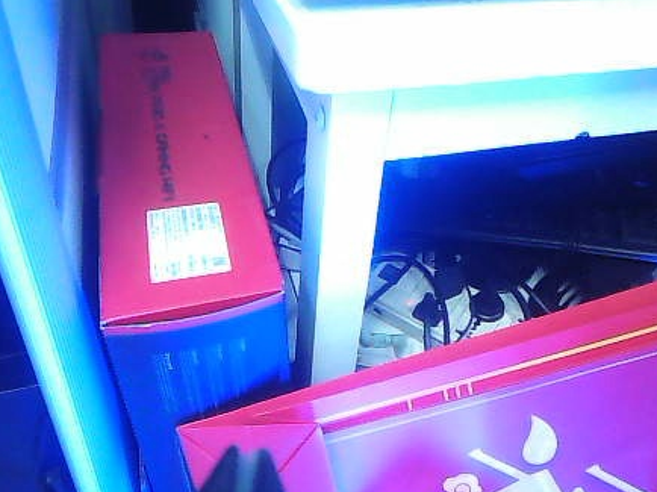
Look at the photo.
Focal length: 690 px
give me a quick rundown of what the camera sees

A tall red box with a blue front stands on the left, next to a white table or stool leg. Tangled black cables and plugs lie underneath, and a red and pink package with pale printed shapes fills the lower right. The whole view has a strong blue tint.

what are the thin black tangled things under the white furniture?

They're electrical cables with plugs.

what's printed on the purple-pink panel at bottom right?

pale flower and droplet shapes

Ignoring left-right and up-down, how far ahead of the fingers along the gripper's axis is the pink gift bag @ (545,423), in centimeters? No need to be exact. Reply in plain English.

Approximately 27 cm.

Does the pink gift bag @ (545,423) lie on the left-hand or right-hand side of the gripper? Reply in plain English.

Should be right.

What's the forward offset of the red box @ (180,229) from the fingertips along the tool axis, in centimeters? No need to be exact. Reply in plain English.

I'd say 32 cm.

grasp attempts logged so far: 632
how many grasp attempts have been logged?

632 grasp attempts have been logged so far.

